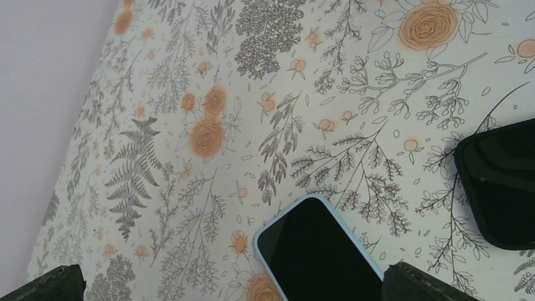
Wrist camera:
1. Guess how far the slim blue-edged phone at (324,271) is from the lens. No need to be exact.
~24 centimetres
2. The light blue case at (318,197) vs. the bare-looking black phone at (495,154) — which is nearer the gripper?
the light blue case
3. The slim blue-edged phone at (324,271) left of the gripper?
nope
